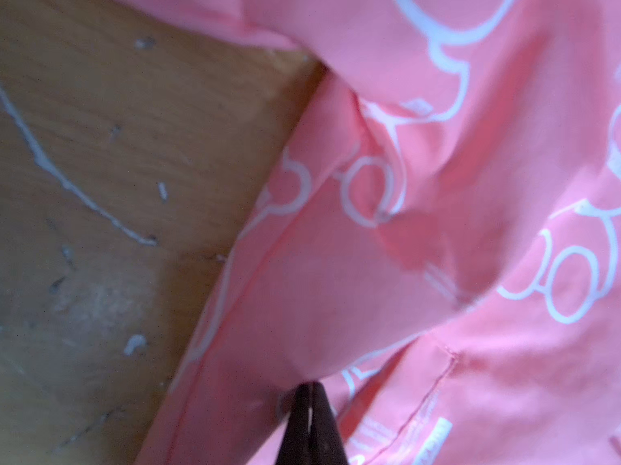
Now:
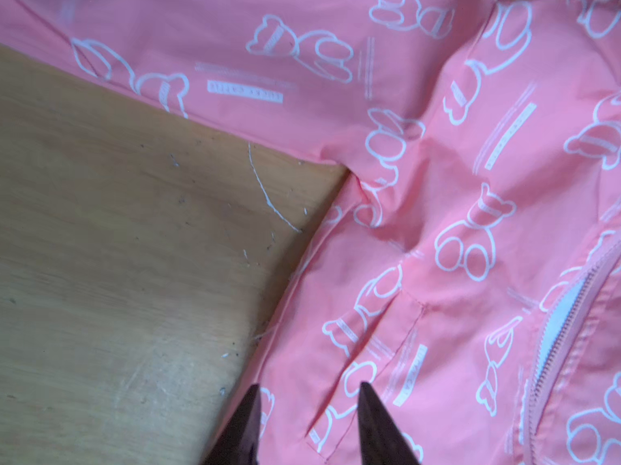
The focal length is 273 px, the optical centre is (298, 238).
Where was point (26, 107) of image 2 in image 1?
out of view
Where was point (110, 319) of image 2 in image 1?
out of view
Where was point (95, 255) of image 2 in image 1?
out of view
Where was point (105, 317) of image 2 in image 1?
out of view
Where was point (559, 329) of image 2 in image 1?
hidden
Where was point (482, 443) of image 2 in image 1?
out of view
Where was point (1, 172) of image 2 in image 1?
out of view
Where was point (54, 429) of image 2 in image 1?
out of view
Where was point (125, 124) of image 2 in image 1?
out of view
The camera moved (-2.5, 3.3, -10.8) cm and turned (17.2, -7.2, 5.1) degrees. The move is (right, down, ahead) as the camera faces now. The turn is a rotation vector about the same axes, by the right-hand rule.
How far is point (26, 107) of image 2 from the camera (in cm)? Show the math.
Same point in image 1: out of view, so can't triangulate
Depth ≈ 15.4 cm
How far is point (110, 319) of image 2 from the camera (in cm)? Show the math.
Same point in image 1: out of view, so can't triangulate
Depth ≈ 15.7 cm
